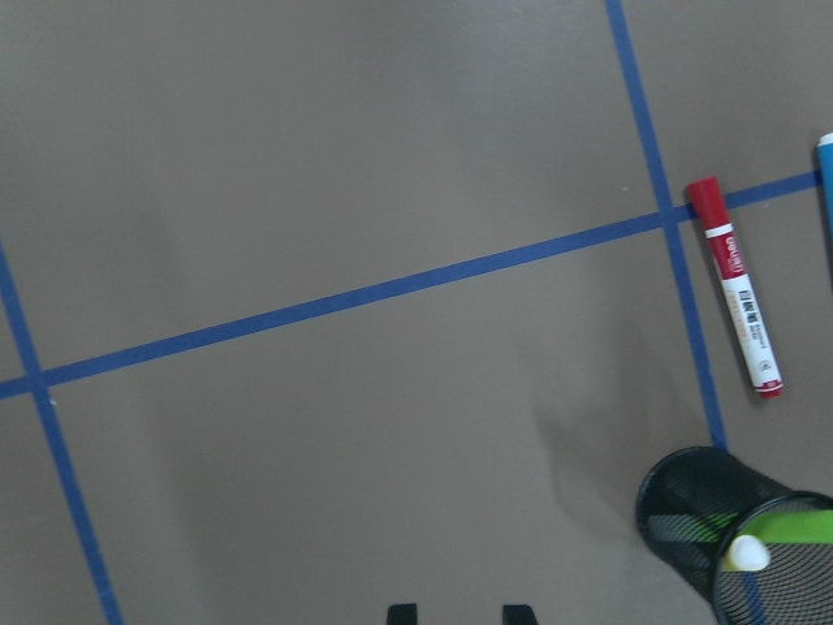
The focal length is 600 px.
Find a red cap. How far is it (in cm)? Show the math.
Pixel: (707, 198)
Opposite edges: (700, 179), (716, 226)
Span in pixels = √((716 − 700)² + (226 − 179)²) = 50 px
Real span ≈ 3.0 cm
Depth = focal length × real span ÷ span in pixels = 600 × 3.0 ÷ 50 = 36.0 cm
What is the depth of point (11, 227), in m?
0.357
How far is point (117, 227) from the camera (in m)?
0.361
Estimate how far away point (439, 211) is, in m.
0.372
